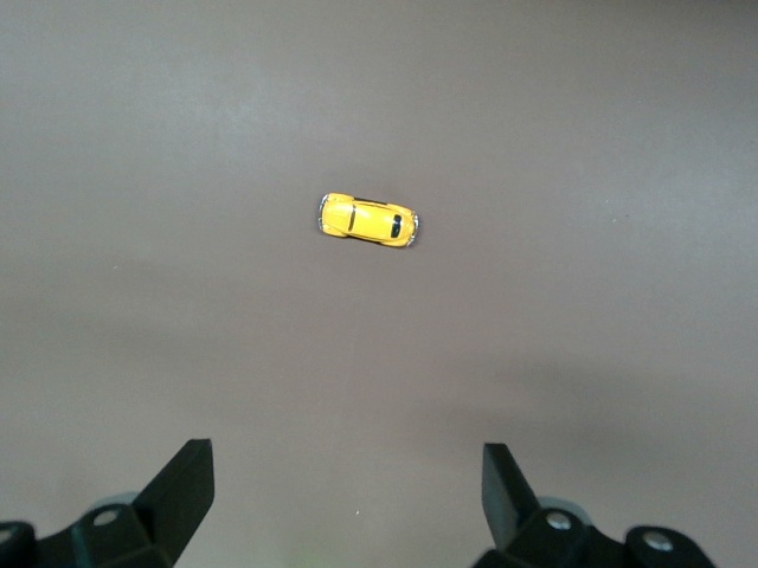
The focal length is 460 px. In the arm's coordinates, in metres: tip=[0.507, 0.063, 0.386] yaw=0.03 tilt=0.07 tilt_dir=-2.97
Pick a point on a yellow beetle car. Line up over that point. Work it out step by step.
Yellow beetle car: pixel (346, 215)
Spot straight below the gripper: (391, 295)
Error right in the picture: about -0.047 m
Error up in the picture: about 0.093 m
Picture right, in the arm's axes = (cos(yaw), sin(yaw)) = (cos(0.03), sin(0.03)) = (1.000, 0.030)
Picture up, in the arm's axes = (-sin(yaw), cos(yaw)) = (-0.030, 1.000)
Move = error right * picture right + error up * picture up = -0.047 * (1.000, 0.030) + 0.093 * (-0.030, 1.000) = (-0.050, 0.092) m
New position = tip + move = (0.507, 0.063) + (-0.050, 0.092) = (0.457, 0.155) m
Length of the move = sqrt((-0.050)^2 + 0.092^2) = 0.105 m
Lined up before moving (within 0.02 m)? 0.105 >= 0.02, so no
